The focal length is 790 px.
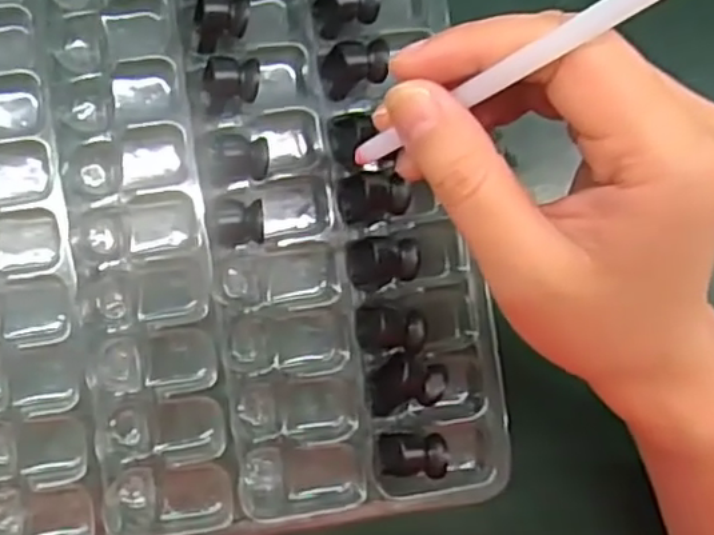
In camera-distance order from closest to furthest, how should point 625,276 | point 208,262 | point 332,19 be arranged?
point 625,276 → point 208,262 → point 332,19

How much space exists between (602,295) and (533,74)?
0.195 feet

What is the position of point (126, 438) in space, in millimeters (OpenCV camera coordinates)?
(-89, 65, 294)

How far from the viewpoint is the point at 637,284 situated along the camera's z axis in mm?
216

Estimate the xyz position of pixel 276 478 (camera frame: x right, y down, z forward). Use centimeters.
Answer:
(-3.3, 8.1, 30.6)

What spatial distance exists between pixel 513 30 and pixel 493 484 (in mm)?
168

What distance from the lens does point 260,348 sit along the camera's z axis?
30.8cm

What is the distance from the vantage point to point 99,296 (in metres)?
0.291

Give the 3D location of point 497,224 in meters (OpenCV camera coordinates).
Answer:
(0.034, -0.011, 0.215)

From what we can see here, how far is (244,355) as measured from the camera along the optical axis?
0.306 m

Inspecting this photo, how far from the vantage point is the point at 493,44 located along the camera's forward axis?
0.682 feet

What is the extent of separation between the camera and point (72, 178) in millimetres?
290

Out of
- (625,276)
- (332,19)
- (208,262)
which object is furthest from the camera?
(332,19)

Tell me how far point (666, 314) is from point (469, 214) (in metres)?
0.055

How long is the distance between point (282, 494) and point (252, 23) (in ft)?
0.589

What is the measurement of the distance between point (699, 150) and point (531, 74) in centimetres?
4.2

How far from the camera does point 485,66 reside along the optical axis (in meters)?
0.210

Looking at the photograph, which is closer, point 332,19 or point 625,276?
point 625,276

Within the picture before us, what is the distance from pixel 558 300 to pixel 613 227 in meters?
0.024

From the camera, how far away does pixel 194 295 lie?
0.925 ft

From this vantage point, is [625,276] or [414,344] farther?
[414,344]

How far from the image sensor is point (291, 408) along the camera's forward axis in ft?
0.994
